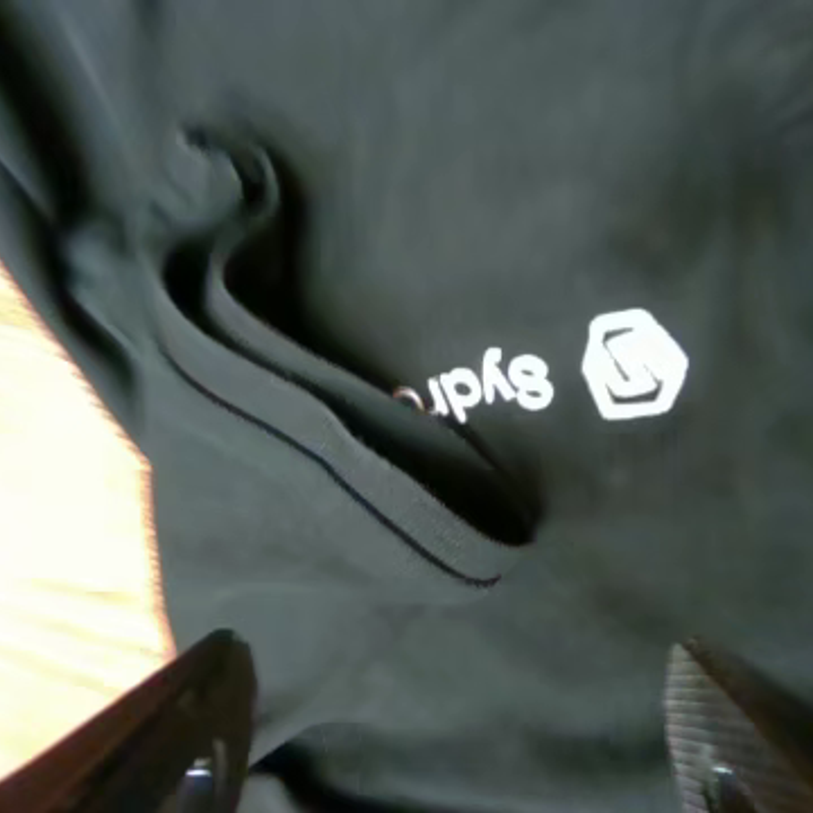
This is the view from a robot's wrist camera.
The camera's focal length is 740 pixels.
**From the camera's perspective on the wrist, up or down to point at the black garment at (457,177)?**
Up.

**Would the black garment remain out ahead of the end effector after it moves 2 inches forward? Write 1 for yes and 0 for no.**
1

